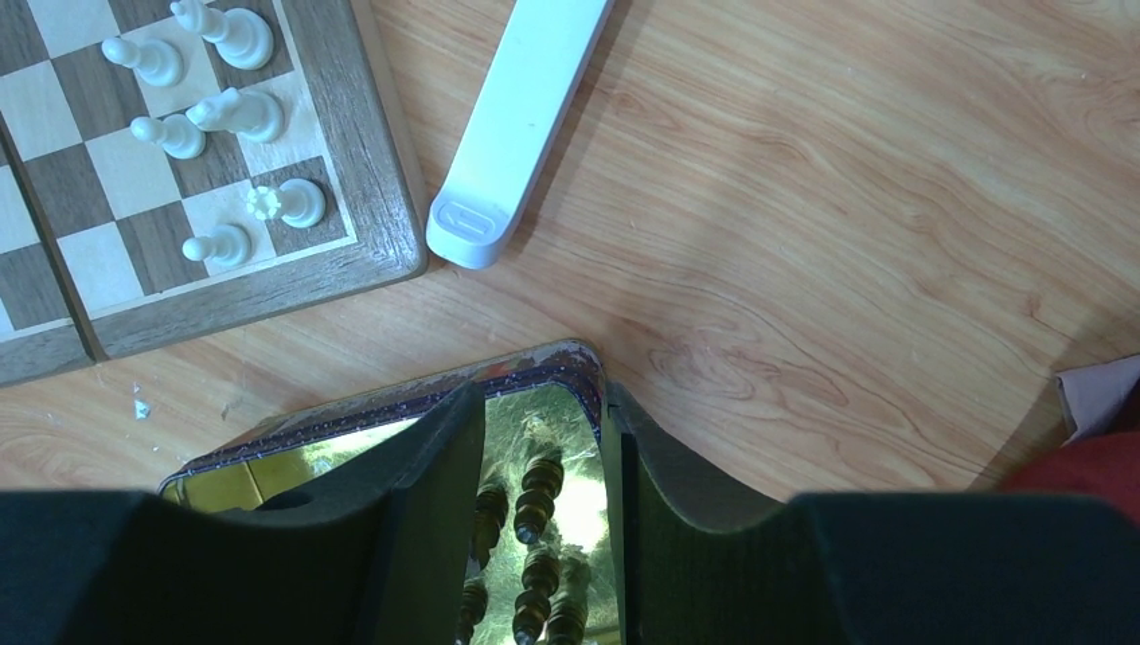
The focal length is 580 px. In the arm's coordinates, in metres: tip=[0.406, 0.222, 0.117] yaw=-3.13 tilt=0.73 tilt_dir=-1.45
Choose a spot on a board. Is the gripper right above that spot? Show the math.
Board: pixel (124, 200)
Where the gripper would land: (566, 348)
Error right in the image ≈ -0.172 m
Error up in the image ≈ 0.055 m
Image right, in the arm's axes = (cos(yaw), sin(yaw)) = (cos(-3.13), sin(-3.13)) = (-1.000, -0.012)
Image up, in the arm's axes = (-sin(yaw), cos(yaw)) = (0.012, -1.000)
Move = error right * image right + error up * image up = -0.172 * (-1.000, -0.012) + 0.055 * (0.012, -1.000) = (0.173, -0.053) m
Goal = tip + move = (0.406, 0.222) + (0.173, -0.053) = (0.579, 0.169) m
Length of the move = sqrt(0.173^2 + (-0.053)^2) = 0.181 m
Lined up (within 0.02 m)? 0.181 >= 0.02, so no
